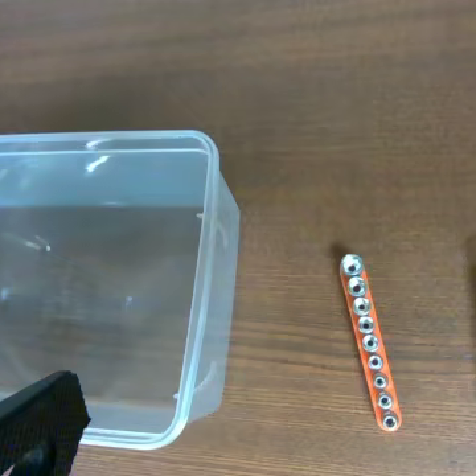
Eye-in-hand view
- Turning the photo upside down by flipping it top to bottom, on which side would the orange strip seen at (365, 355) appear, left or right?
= right
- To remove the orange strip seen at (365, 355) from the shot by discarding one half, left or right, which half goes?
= right
